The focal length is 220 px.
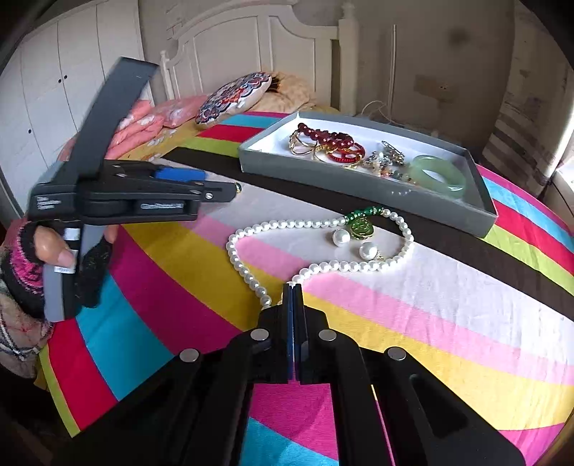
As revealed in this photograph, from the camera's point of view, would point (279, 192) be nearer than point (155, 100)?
Yes

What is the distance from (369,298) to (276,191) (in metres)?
0.142

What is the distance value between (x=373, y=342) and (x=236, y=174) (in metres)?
0.232

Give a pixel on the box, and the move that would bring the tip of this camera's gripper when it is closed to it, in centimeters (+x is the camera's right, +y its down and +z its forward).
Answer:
(359, 186), offset (6.7, -8.5, 7.2)

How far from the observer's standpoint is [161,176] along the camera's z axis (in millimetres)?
187

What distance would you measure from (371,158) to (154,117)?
1.264 m

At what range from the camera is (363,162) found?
24.8 cm

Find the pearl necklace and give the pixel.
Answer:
[322,265]

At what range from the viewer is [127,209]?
0.105 metres

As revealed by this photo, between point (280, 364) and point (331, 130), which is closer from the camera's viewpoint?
point (280, 364)

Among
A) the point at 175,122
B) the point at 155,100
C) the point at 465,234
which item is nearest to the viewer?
the point at 465,234

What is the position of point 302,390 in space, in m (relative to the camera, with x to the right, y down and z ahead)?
(0.008, 0.087, 0.103)

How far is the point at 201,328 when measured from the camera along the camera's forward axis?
0.133 metres

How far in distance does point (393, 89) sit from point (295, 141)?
766 millimetres

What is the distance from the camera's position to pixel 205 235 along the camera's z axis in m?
0.192

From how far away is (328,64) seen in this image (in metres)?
0.780

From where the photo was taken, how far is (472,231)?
16.5 centimetres

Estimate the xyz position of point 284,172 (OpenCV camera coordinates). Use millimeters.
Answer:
(-5, -70, 232)

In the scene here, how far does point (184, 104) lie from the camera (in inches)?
43.61
